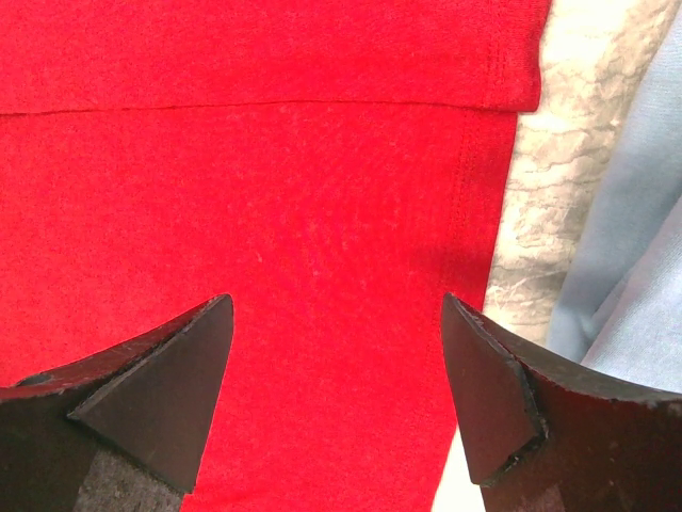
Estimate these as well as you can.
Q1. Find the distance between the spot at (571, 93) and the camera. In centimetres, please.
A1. 18.9 cm

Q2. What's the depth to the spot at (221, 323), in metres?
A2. 0.135 m

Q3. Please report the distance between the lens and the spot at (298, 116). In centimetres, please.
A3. 20.7 cm

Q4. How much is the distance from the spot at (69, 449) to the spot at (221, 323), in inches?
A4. 2.8 in

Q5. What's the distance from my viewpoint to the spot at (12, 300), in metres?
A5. 0.262 m

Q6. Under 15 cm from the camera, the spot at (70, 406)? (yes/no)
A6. yes

